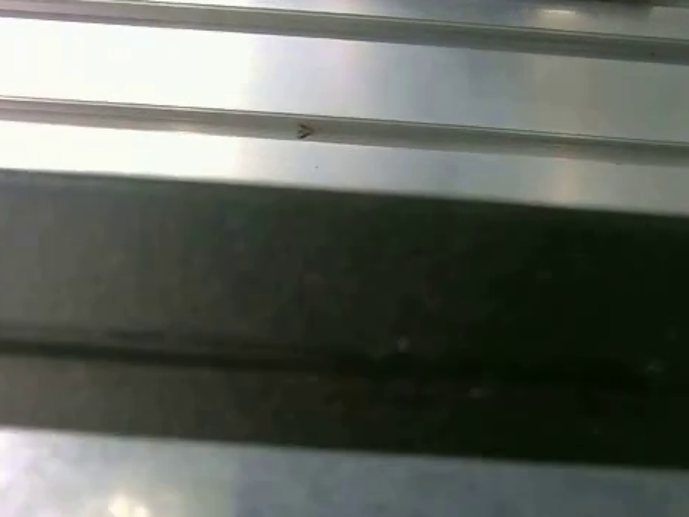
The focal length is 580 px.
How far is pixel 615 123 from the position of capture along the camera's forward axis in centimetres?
21.4

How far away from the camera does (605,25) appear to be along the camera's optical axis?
221 mm

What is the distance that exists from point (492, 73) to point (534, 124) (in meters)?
0.03

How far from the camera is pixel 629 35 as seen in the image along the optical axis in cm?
22.1

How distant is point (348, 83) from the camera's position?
21.6 centimetres

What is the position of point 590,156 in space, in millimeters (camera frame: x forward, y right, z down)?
(212, 89, -36)

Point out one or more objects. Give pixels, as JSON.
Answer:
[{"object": "grey case wall", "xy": [342, 310]}]

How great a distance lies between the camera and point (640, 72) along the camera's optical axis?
218 millimetres

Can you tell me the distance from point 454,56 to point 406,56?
1.8 cm

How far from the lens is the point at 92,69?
213 millimetres

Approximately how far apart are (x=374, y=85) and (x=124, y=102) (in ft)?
0.30

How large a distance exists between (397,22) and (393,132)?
1.59 inches

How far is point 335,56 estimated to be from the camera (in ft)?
0.71

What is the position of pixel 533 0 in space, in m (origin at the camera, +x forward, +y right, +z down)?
(0.222, 0.070, -0.095)

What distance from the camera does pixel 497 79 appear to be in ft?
0.71
